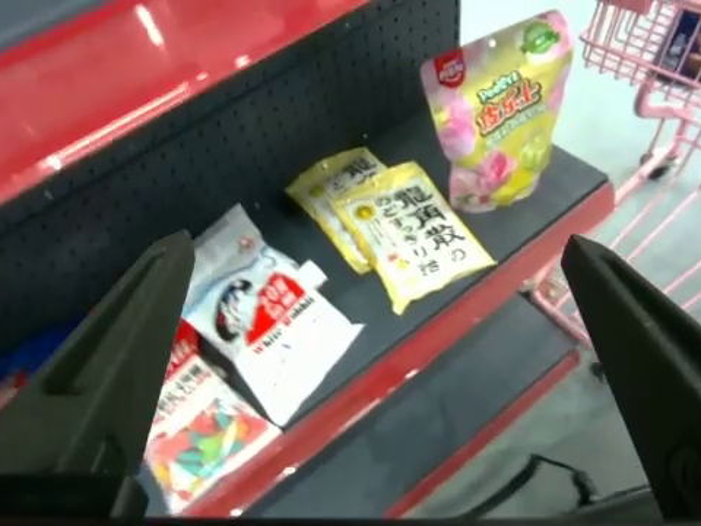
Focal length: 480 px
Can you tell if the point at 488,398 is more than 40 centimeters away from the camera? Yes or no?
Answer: yes
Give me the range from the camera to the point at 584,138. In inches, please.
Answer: 51.8 inches
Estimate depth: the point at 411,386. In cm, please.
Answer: 90.1 centimeters
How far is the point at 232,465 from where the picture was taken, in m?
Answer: 0.468 meters
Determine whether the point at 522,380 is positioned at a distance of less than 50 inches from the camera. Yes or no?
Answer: yes
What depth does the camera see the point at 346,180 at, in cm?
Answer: 64.6 centimeters
